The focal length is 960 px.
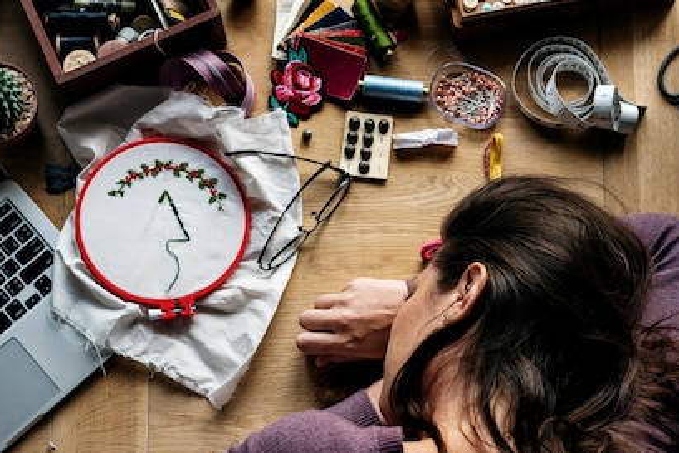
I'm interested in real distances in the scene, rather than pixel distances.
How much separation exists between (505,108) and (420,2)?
212 millimetres

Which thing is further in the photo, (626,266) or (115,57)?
(115,57)

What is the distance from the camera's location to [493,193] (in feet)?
3.70

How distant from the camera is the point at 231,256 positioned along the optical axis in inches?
54.3

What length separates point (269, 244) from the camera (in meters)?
1.39

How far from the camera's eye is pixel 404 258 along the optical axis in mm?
1409

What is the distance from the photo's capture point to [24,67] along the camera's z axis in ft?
4.76

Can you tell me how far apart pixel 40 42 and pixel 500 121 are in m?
0.68

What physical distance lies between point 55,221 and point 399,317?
0.57m

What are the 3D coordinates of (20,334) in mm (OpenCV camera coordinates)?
(-449, 152, 1347)

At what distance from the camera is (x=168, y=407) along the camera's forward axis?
137cm

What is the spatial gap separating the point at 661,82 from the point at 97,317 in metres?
0.90

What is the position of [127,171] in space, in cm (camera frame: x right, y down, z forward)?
(-31, -8, 139)

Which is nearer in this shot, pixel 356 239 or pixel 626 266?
pixel 626 266

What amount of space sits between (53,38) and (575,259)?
823 mm

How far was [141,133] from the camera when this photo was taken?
1.42 meters

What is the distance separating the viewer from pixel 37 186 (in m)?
1.42

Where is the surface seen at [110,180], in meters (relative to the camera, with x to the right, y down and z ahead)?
(-0.33, -0.07, 1.39)

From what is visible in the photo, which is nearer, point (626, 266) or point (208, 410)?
point (626, 266)

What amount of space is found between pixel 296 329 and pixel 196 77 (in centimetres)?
40

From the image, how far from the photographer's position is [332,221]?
141 cm
